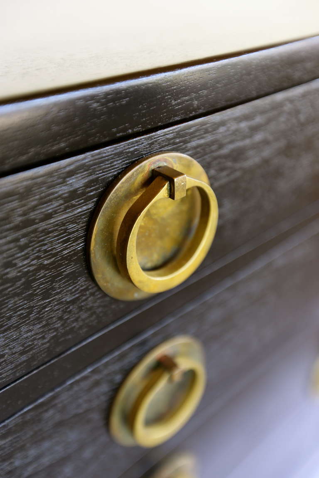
From the image, estimate how long the brass backplate located at (151, 226) really is. (Unit: meters) That's around 0.053 meters.
I'm wondering whether the tarnished brass hardware located at (153, 227) is less wide than 0.04 meters. No.
distance camera the brass backplate located at (151, 226)
(Unit: meters) Close to 0.216 meters.
